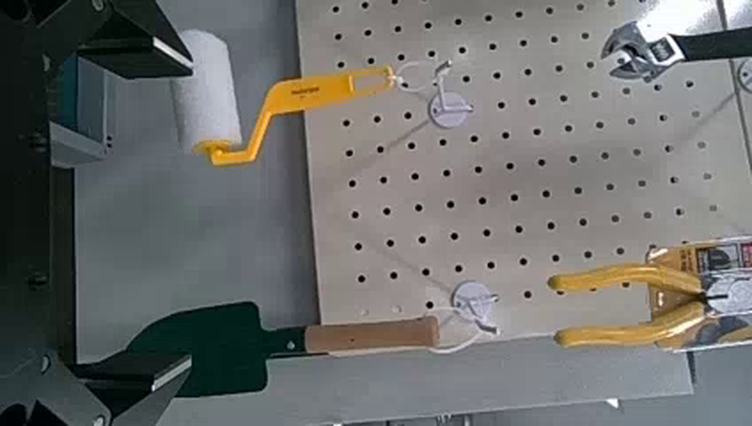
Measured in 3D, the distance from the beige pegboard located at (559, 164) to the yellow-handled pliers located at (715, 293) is 0.150 meters.
